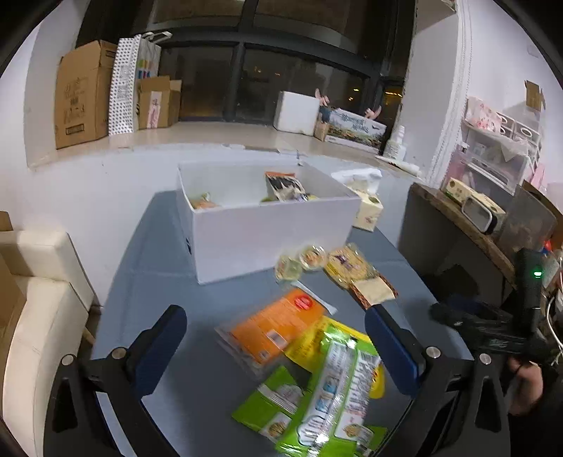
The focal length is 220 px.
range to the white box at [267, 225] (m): 0.285
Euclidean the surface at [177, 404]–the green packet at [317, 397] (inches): 5.5
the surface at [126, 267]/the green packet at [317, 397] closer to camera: green packet at [317, 397]
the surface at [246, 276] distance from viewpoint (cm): 32.3
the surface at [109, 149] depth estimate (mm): 399
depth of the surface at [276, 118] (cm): 82.8
